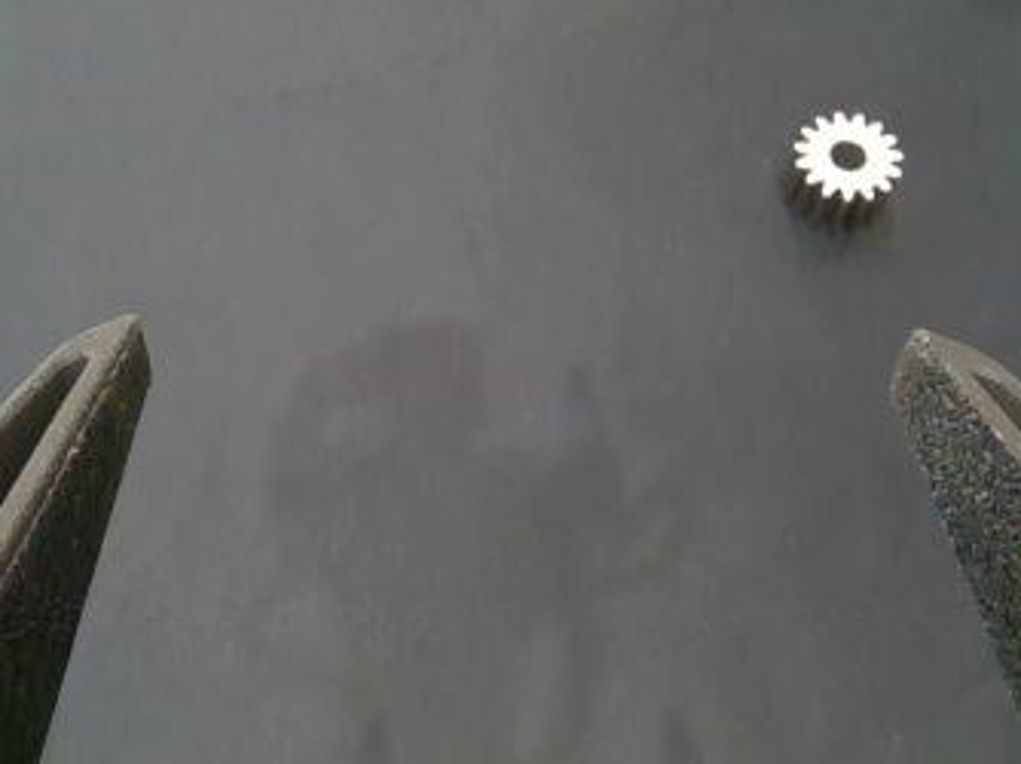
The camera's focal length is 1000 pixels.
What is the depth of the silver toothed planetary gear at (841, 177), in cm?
40.7
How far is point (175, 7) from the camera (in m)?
0.490
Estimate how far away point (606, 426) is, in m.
0.394
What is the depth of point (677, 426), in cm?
39.2
